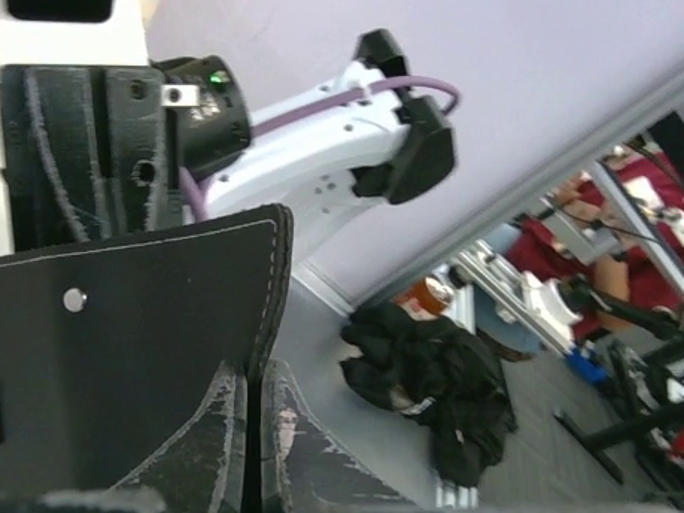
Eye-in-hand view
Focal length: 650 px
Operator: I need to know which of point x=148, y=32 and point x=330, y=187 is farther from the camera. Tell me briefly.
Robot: Point x=148, y=32 is further.
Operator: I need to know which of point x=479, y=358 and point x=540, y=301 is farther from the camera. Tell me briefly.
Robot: Point x=540, y=301 is further.
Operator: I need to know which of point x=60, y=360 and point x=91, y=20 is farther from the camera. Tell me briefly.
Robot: Point x=91, y=20 is further.
